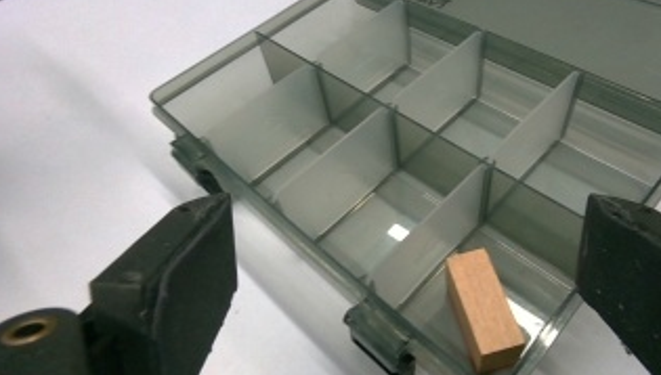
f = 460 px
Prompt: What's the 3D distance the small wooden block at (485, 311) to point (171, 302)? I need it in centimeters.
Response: 10.7 centimeters.

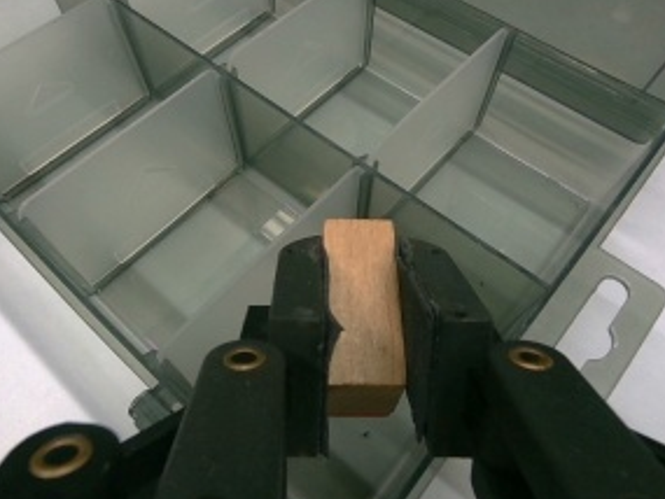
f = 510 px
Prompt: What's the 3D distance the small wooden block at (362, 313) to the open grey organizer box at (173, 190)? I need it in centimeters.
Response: 8.4 centimeters.

